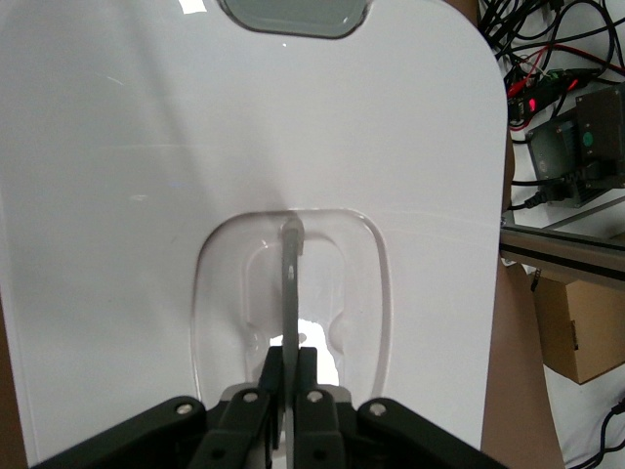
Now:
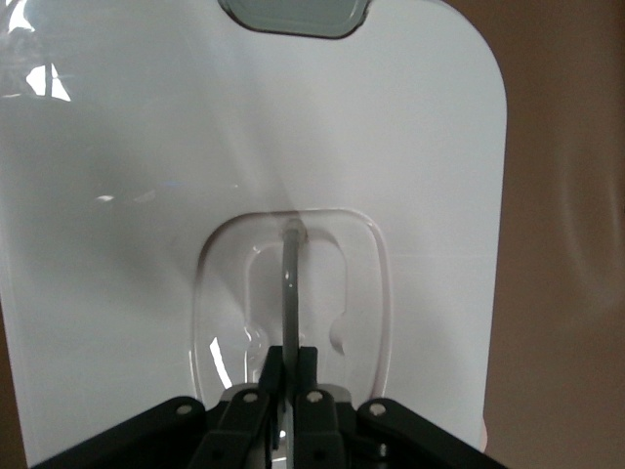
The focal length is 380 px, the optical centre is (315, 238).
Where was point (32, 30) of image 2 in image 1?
out of view
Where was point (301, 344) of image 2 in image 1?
moved
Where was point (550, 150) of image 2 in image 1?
hidden
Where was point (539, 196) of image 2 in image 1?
hidden
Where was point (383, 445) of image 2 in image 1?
on the gripper
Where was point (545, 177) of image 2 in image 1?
hidden
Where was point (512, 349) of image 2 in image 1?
hidden
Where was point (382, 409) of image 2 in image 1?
on the gripper
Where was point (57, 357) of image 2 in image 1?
out of view
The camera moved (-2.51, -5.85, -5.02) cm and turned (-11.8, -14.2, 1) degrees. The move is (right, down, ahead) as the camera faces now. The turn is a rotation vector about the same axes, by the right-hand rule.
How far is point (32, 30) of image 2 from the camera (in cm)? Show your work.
Match in image 1: out of view, so can't triangulate
Depth ≈ 14.0 cm
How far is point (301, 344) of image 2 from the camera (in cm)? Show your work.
Match in image 1: it moved, so can't triangulate
Depth ≈ 18.6 cm
